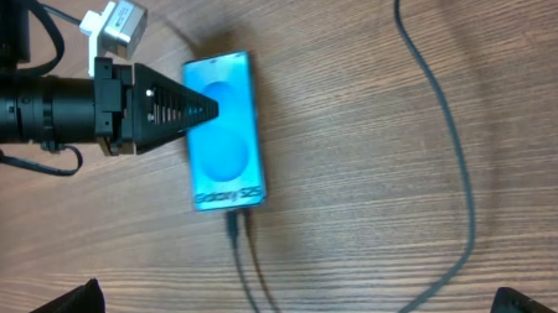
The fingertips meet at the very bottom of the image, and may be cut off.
Question: How far do the fingertips need to slide left or right to match up with the phone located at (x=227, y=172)?
Answer: 64 mm to the left

Question: If we only count the gripper's forward direction, how far is the phone from the fingertips?
Answer: 258 mm

